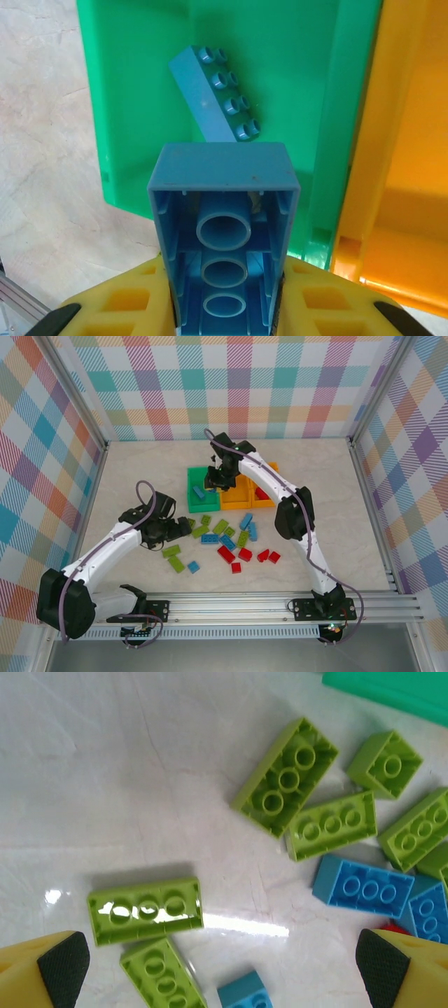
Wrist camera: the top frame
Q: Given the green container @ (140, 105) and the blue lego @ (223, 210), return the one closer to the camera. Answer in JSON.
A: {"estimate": "blue lego"}
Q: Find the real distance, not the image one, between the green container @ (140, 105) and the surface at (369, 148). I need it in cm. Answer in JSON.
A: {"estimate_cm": 12.1}
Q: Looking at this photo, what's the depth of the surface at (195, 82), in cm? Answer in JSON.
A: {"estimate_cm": 15.7}
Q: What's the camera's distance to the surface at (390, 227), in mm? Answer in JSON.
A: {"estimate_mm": 158}
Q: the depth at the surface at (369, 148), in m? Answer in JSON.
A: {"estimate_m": 0.082}
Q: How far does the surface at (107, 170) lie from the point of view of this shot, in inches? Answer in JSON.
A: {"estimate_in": 5.8}
